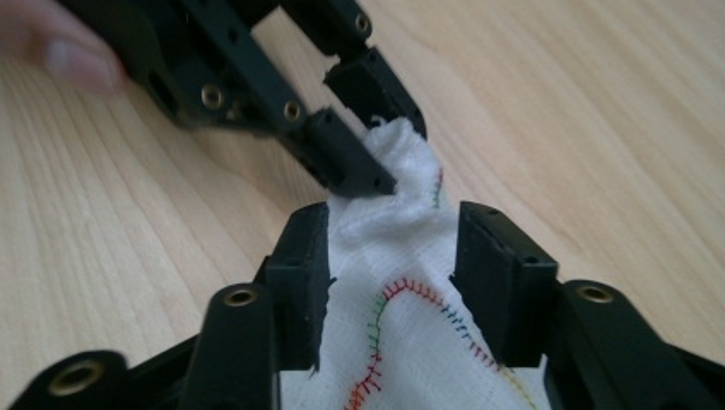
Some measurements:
How far is pixel column 554, row 234 from me, looking through this camera?
approximately 5.8 inches
camera to pixel column 676, row 383 distance pls
approximately 1.9 inches
From where the camera is, is pixel column 636, row 202 the more distant one compared to pixel column 47, row 352? True or false?
true
Based on this photo, what's the distance between pixel column 558, row 125 and pixel column 583, row 229?
approximately 2.0 inches
